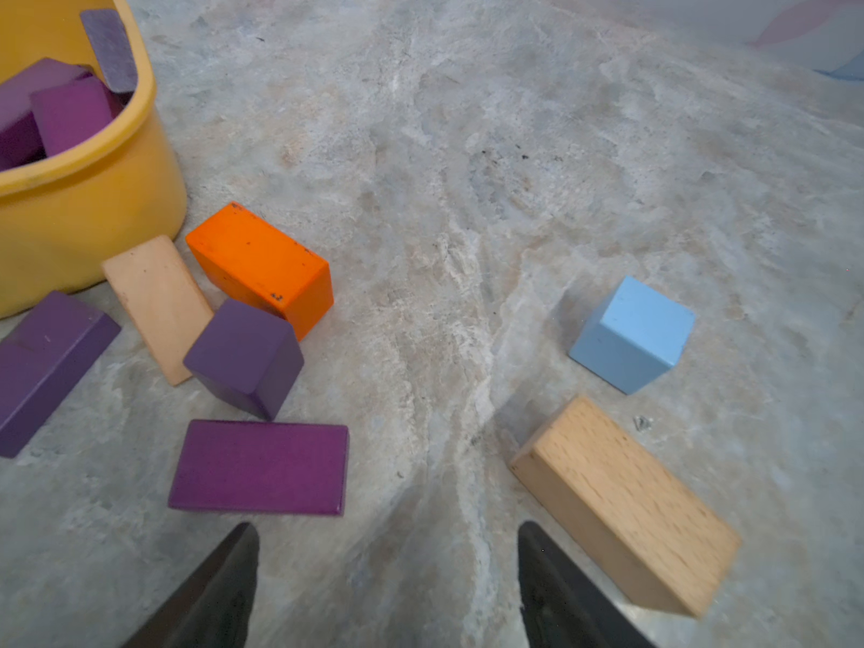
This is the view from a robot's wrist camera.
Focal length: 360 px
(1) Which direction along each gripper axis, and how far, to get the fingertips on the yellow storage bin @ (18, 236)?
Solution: Move 13.9 cm to the left, 5.6 cm up and 7.4 cm forward.
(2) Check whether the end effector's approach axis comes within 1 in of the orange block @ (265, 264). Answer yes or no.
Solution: no
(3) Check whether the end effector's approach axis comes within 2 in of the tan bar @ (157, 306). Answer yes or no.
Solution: no
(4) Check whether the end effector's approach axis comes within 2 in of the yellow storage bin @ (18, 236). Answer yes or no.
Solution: no
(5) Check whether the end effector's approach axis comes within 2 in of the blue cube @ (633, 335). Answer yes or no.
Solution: no
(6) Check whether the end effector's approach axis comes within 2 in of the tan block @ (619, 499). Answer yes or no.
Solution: no
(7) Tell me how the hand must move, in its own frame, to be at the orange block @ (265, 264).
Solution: The TCP reaches the orange block @ (265, 264) after a tool-frame translation of 5.2 cm to the left, 4.2 cm up and 8.5 cm forward.
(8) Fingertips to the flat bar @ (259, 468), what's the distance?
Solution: I'd put it at 5.7 cm.
